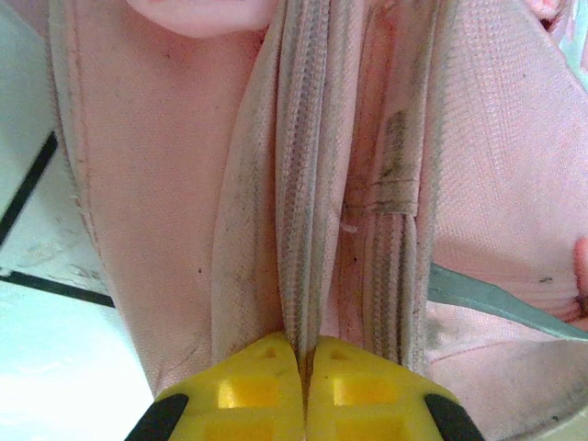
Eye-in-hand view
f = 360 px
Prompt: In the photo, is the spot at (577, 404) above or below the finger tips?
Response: Below.

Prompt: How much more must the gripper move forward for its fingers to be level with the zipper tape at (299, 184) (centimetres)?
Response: 1.6cm.

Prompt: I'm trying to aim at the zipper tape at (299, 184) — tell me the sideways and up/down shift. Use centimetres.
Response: 0.0cm to the right; 4.1cm up.

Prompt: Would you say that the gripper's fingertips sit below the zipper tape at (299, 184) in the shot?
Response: Yes.

